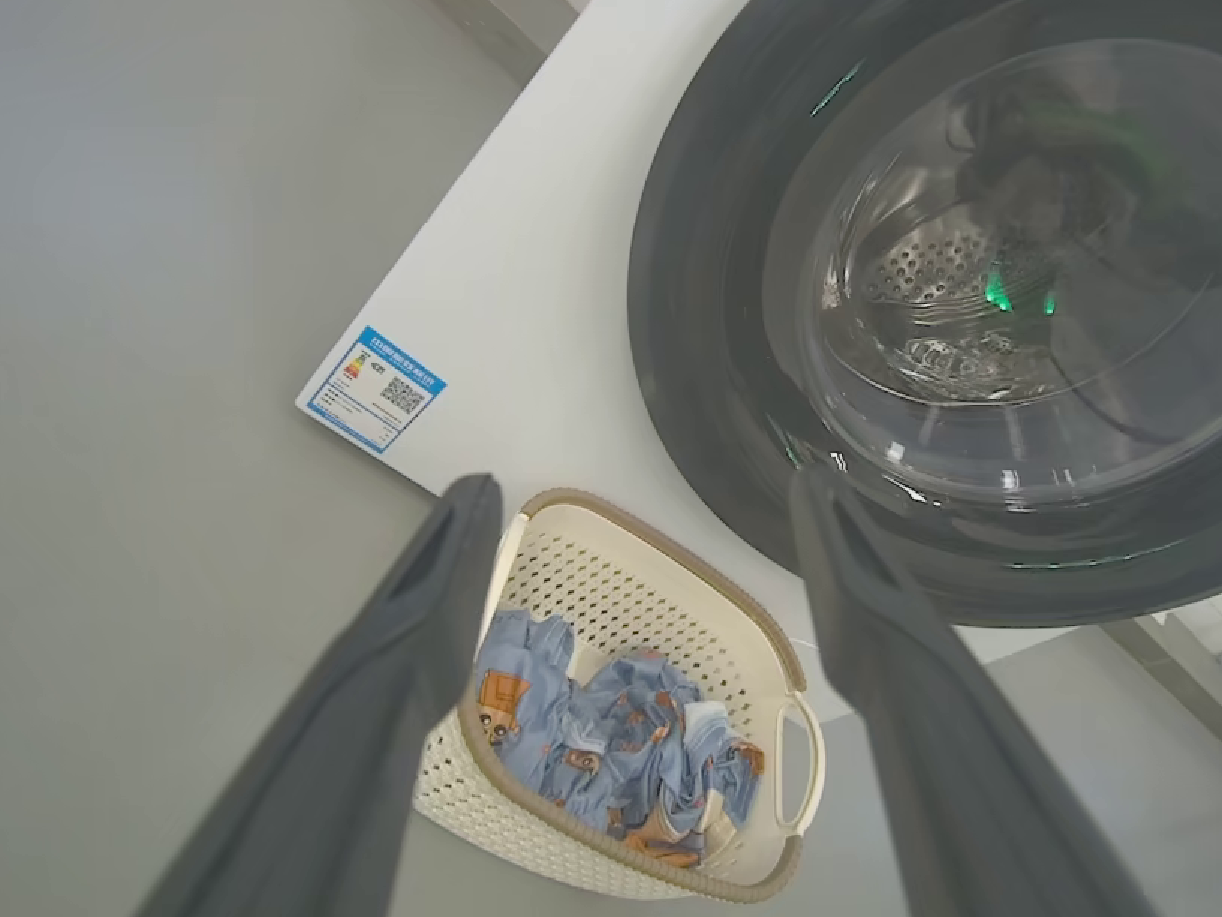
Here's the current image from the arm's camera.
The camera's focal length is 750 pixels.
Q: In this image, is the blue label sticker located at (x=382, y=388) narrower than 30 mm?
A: no
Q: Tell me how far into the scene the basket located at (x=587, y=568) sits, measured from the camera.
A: 568 mm
